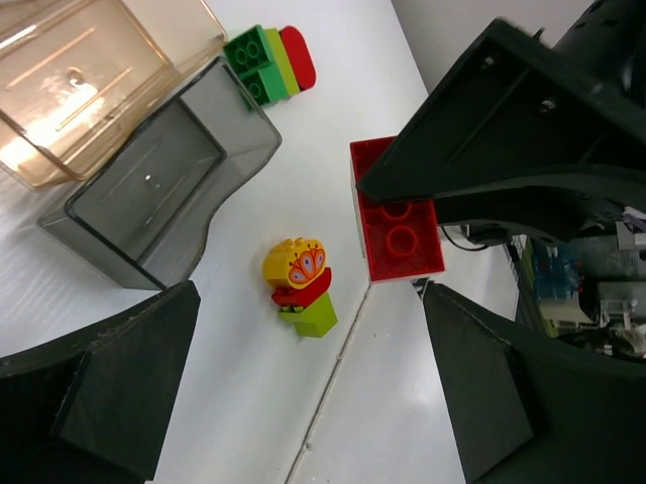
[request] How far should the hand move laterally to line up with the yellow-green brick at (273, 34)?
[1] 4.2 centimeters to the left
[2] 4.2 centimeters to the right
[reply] [1]
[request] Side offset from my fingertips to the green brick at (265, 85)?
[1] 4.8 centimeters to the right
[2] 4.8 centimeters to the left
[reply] [2]
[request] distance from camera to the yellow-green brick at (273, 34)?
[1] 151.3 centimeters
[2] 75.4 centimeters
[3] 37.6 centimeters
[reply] [3]
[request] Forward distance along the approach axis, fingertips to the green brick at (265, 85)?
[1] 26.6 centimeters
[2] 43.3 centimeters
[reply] [1]
